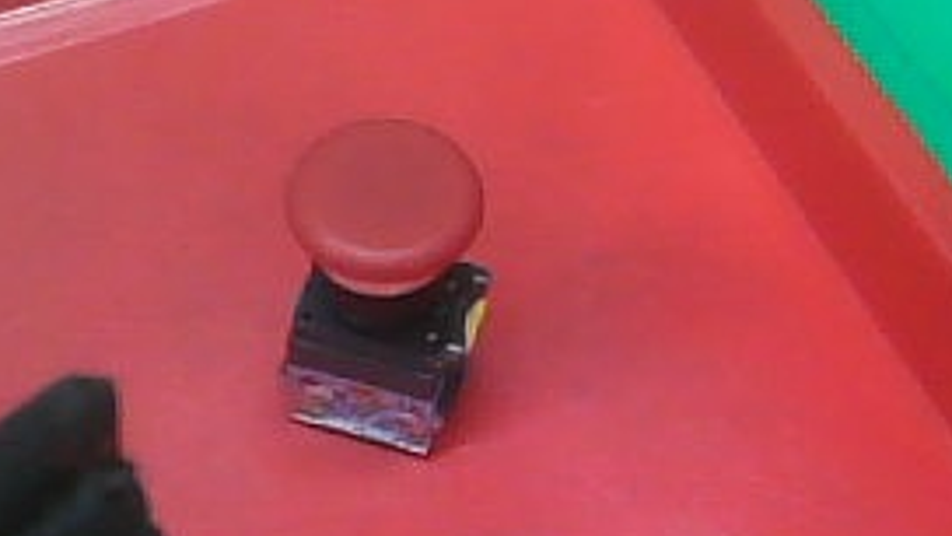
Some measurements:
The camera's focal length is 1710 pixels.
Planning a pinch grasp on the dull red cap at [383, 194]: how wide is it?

3.6cm.

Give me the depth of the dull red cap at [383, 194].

33.0cm.

